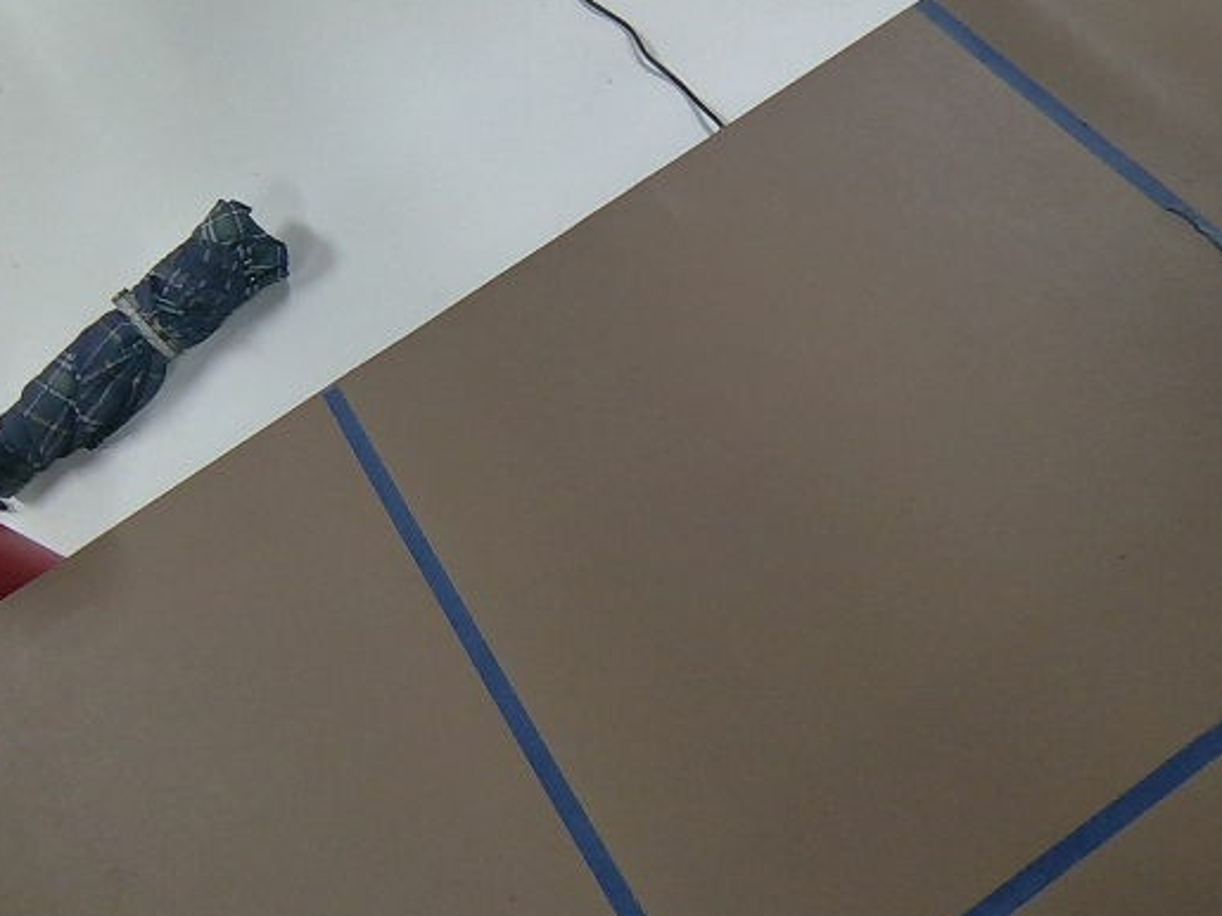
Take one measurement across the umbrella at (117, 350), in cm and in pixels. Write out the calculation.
True size: about 5.9 cm
Opposite edges: (93, 324), (155, 392)
Size in pixels = sqrt((155 - 93)^2 + (392 - 324)^2) = 92 px
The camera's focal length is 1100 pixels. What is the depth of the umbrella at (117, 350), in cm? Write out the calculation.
Distance = focal length * true size / size in pixels = 1100 * 5.9 / 92 = 70.5 cm
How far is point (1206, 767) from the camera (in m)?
0.437
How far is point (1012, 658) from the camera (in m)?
0.470
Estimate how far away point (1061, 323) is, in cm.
53.2
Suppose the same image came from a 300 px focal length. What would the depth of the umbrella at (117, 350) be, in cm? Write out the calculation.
Distance = focal length * true size / size in pixels = 300 * 5.9 / 92 = 19.2 cm
